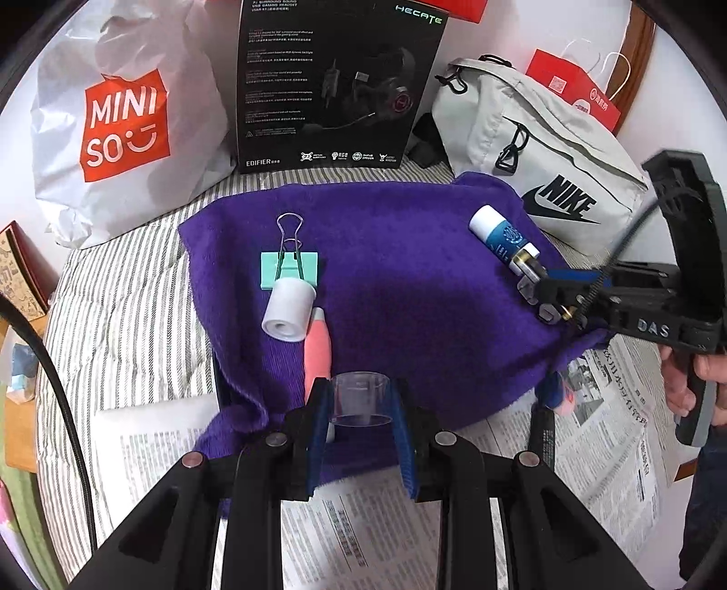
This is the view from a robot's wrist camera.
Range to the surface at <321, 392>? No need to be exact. Approx. 11 centimetres.
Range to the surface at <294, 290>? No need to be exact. Approx. 17 centimetres.
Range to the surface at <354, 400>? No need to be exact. Approx. 11 centimetres.
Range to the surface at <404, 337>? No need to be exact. Approx. 19 centimetres.
